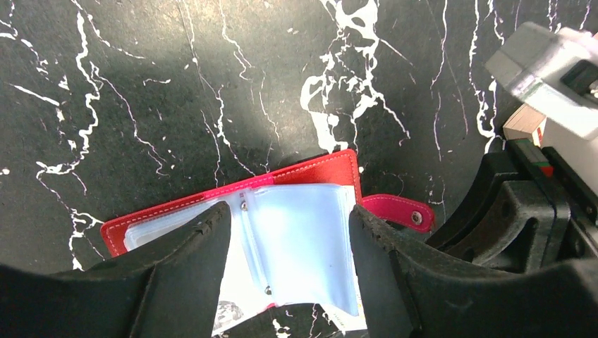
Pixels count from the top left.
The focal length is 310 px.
Could you figure out which of point column 540, row 59 and point column 496, row 172 is farther away?
point column 496, row 172
Point column 395, row 312 vs point column 275, row 22: is the first one farther from the camera? Return a boolean.
false
What is the depth value of point column 299, row 260?
199 millimetres
